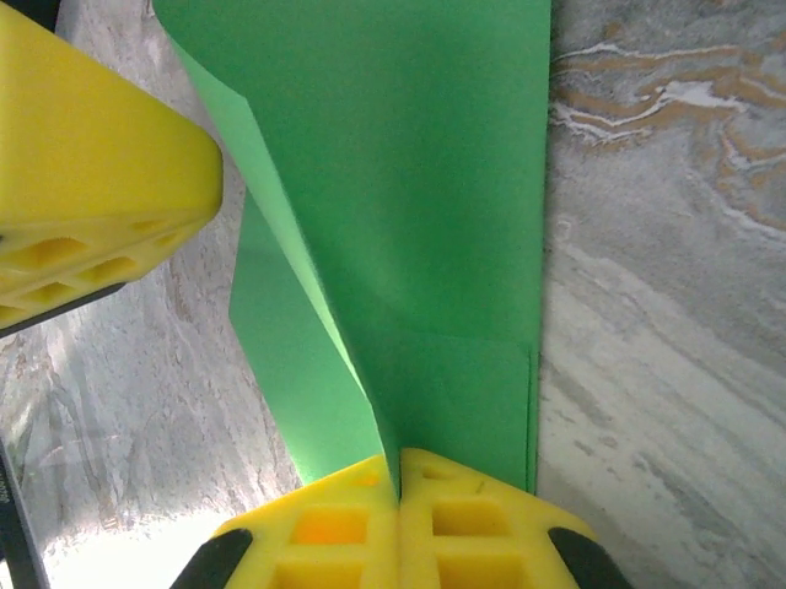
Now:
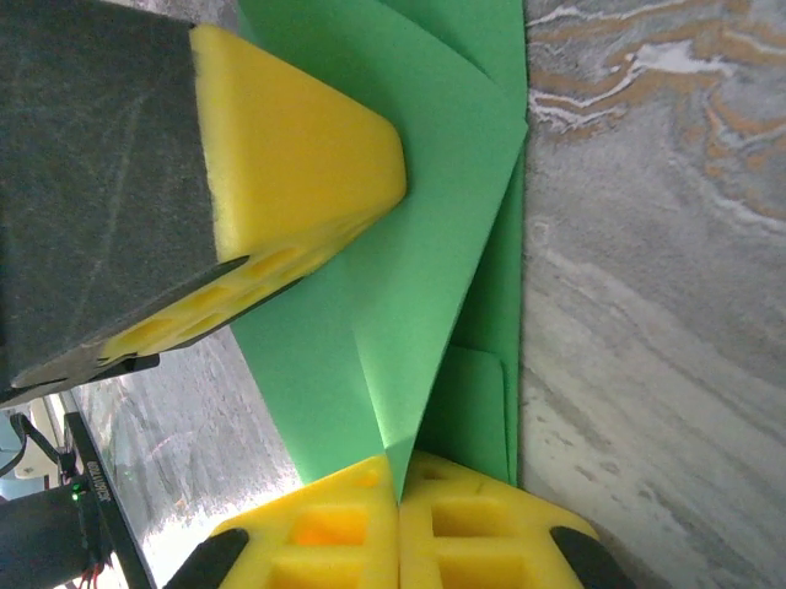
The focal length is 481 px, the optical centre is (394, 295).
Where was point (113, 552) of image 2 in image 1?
[4, 562]
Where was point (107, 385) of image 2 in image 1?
[32, 372]
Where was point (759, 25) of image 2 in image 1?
[768, 75]
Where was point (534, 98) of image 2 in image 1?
[570, 115]
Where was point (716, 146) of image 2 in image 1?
[727, 166]
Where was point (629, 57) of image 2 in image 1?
[659, 89]
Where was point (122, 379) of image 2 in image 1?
[54, 365]
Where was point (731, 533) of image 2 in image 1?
[716, 496]
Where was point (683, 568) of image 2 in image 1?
[670, 532]
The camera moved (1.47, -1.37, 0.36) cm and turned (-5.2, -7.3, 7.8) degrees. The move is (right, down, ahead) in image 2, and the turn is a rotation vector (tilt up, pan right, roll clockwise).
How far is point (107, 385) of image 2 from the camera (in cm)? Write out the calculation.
Same point in image 1: (32, 372)
Lens distortion: small
Corrected for the turn = (32, 372) rotated by (5.2, 7.3, -7.8) degrees = (133, 363)
Shift in x = 133 - 107 = 26 px
Pixels from centre = 133 - 394 = -261 px
Depth = (focal length × move right - pixels from centre × move ahead) / shift = (481 × 1.47 - (-261) × 0.36) / 26 = (707.07 - (-93.96)) / 26 = 801.03 / 26 = 30.8 cm
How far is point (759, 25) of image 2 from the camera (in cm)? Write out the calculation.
Same point in image 1: (768, 75)
Lens distortion: small
Corrected for the turn = (768, 75) rotated by (5.2, 7.3, -7.8) degrees = (859, -74)
Shift in x = 859 - 759 = 100 px
Pixels from centre = 859 - 394 = 465 px
Depth = (focal length × move right - pixels from centre × move ahead) / shift = (481 × 1.47 - 465 × 0.36) / 100 = (707.07 - 167.4) / 100 = 539.67 / 100 = 5.4 cm
